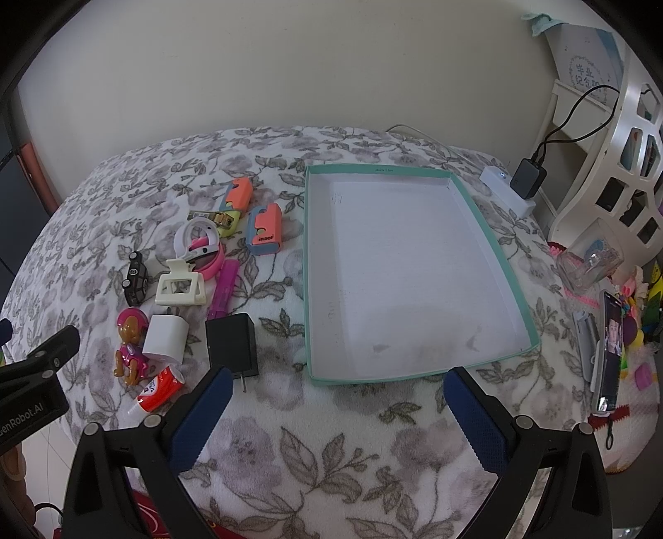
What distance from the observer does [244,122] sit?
0.512 meters

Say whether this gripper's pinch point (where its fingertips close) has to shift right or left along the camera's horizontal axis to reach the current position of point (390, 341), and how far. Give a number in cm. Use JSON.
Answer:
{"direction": "right", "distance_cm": 5.0}

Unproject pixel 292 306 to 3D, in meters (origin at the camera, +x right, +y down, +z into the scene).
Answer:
(-0.043, 0.014, 0.251)

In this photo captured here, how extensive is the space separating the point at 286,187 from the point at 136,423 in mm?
368

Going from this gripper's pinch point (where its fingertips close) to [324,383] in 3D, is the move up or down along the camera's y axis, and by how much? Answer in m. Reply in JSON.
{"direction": "down", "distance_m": 0.037}

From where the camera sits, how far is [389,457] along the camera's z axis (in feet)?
0.577

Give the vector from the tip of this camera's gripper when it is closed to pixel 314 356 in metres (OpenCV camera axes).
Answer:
(-0.020, 0.021, 0.094)

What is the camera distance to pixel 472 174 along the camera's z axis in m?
0.408

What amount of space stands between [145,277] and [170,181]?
257 mm

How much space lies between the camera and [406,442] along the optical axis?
0.599ft

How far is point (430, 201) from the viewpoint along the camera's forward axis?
343 mm

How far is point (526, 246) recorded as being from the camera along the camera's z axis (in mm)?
312

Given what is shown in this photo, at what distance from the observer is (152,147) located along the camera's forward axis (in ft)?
1.673

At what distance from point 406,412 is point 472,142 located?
61.1 centimetres

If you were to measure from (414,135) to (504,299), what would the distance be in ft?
1.471

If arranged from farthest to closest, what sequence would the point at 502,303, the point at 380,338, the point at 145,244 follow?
the point at 145,244 → the point at 502,303 → the point at 380,338

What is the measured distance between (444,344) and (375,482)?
0.468ft

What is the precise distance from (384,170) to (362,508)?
0.413m

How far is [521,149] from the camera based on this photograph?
44.9 cm

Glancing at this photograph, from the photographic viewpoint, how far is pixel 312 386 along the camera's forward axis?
0.687 ft

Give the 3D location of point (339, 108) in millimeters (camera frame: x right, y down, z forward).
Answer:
(7, -422, 475)

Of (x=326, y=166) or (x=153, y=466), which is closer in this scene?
(x=153, y=466)

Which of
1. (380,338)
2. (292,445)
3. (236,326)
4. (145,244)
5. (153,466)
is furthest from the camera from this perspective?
(145,244)

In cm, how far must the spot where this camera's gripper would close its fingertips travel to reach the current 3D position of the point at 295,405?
9.9

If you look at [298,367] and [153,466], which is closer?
[153,466]

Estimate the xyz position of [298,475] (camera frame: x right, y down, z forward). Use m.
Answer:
(-0.030, 0.148, 0.167)
